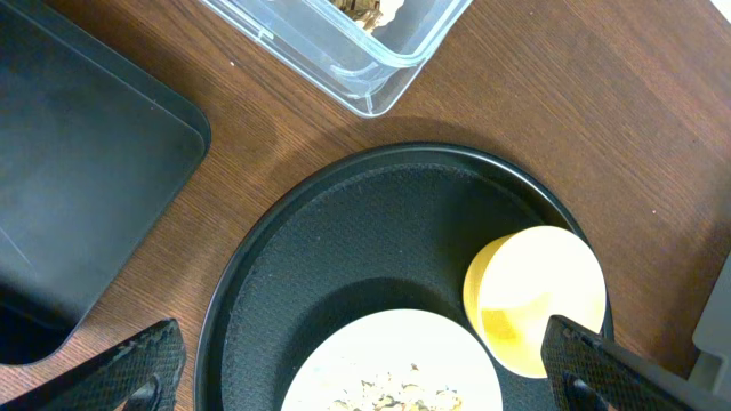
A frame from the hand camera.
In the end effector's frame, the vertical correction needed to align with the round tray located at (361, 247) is 9 centimetres down.
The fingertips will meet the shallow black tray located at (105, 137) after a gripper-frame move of 18 centimetres left, 0 centimetres up and 18 centimetres forward.
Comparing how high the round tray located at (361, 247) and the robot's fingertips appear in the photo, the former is higher.
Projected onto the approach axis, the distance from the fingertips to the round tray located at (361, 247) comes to 19 centimetres.
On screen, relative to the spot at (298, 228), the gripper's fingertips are lower.
